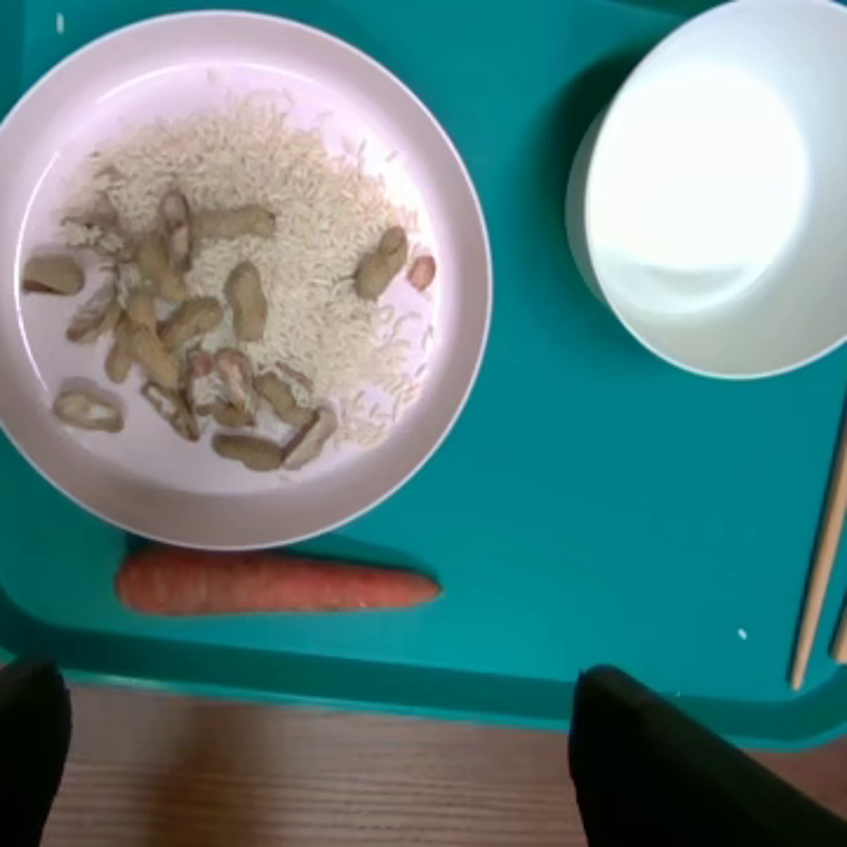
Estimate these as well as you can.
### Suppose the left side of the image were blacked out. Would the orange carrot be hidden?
yes

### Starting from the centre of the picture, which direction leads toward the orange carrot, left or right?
left

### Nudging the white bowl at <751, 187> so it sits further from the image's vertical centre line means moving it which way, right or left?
right

